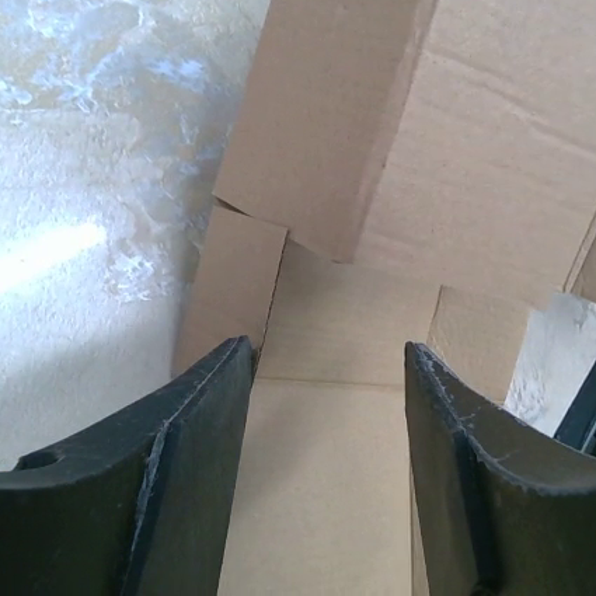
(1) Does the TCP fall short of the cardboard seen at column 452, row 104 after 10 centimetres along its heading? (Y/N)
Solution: N.
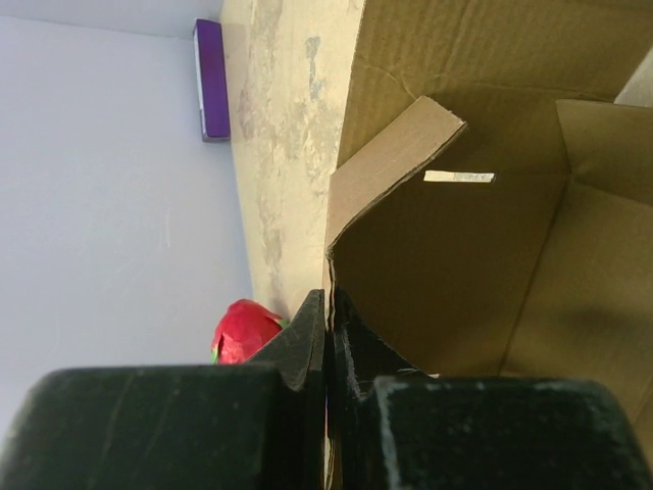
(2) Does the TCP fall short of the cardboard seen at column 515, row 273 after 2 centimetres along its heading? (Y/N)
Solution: Y.
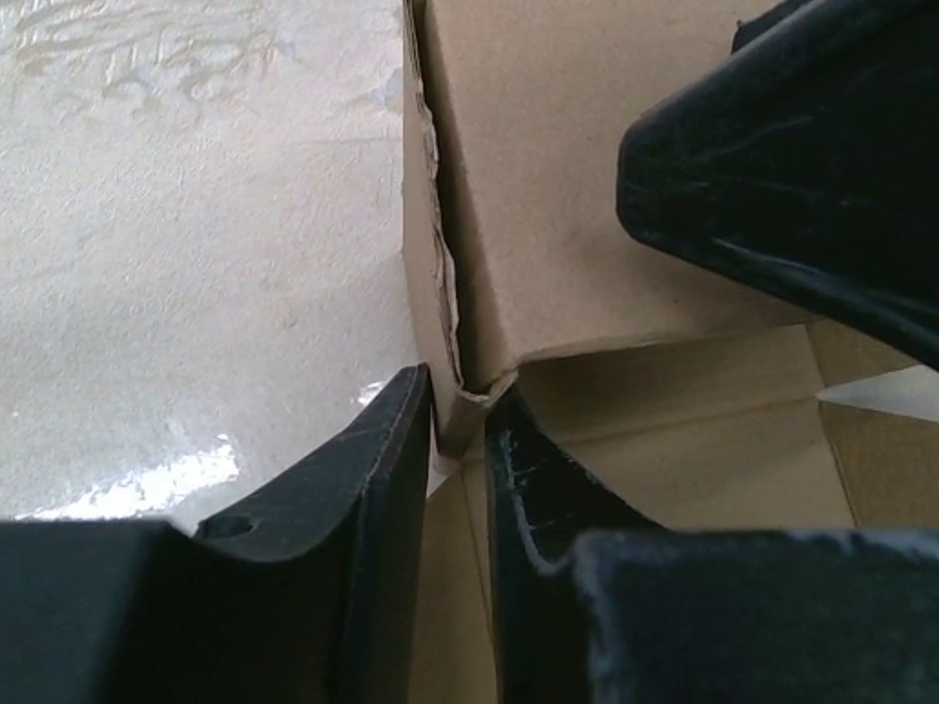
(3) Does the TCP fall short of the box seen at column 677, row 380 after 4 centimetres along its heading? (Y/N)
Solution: N.
